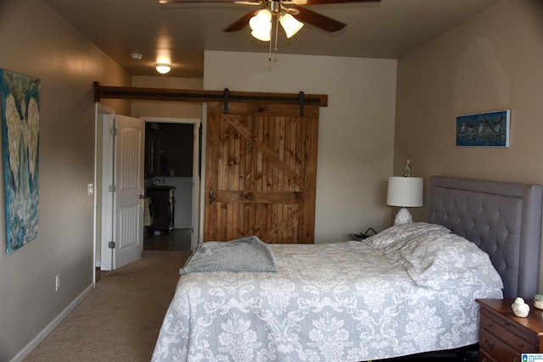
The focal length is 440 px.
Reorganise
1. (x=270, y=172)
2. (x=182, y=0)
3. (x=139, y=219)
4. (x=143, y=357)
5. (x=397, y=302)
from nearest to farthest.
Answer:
(x=182, y=0)
(x=397, y=302)
(x=143, y=357)
(x=270, y=172)
(x=139, y=219)

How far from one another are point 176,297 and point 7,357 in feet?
4.36

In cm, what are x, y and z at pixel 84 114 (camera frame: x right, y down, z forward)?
(-192, -68, 450)

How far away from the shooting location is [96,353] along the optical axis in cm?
329

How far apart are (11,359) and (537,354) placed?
323 cm

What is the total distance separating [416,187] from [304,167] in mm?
1361

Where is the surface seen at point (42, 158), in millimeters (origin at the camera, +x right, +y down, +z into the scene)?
(-1804, -181, 3453)

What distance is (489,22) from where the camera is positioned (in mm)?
3291

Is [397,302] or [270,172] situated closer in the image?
[397,302]

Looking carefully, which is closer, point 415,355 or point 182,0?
point 182,0

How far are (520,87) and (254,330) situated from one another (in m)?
2.36

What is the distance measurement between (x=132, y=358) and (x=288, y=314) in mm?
1359

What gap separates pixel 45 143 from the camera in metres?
3.51

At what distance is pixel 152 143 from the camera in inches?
344

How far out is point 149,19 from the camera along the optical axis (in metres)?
3.83

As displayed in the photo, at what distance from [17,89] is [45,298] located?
1711 mm

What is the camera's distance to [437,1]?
3.17 m

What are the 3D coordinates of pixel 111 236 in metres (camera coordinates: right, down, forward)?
(-2.05, 0.71, 5.62)

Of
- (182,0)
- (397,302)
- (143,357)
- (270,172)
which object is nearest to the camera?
(182,0)

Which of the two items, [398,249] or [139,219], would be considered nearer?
[398,249]

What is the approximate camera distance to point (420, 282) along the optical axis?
2.79m

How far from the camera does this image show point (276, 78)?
499cm

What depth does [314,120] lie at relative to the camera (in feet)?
16.3
